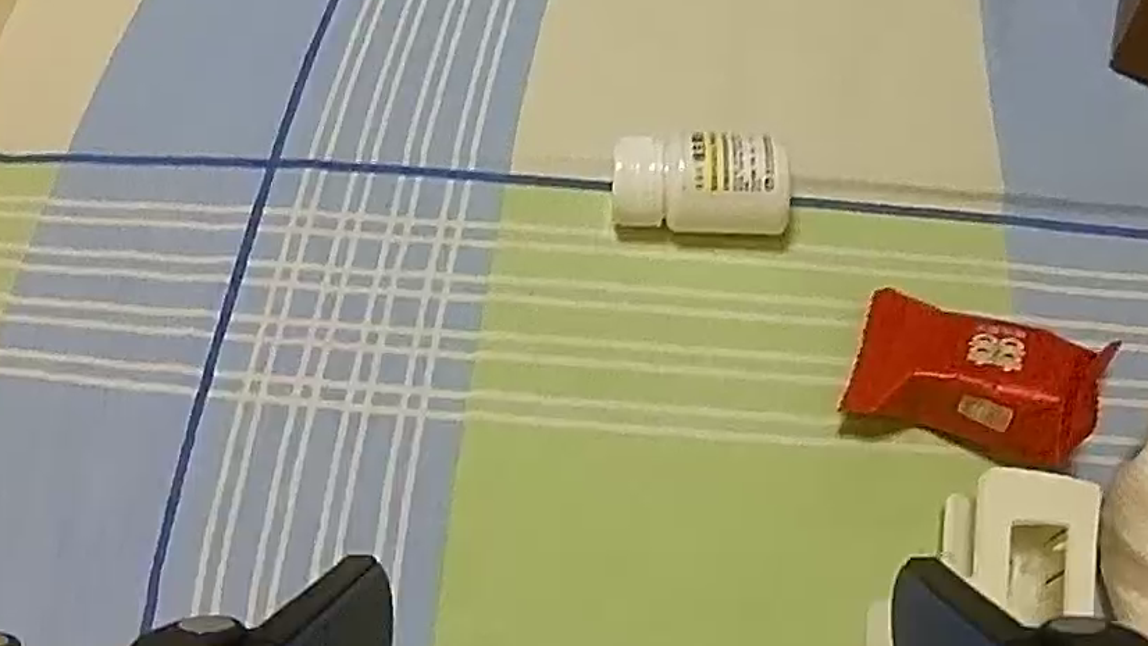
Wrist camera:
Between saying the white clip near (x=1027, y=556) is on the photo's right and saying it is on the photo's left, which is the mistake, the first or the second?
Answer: the second
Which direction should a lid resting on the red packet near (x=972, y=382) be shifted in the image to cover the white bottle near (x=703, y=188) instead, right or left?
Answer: left
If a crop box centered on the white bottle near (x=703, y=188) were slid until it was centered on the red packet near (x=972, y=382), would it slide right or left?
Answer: right
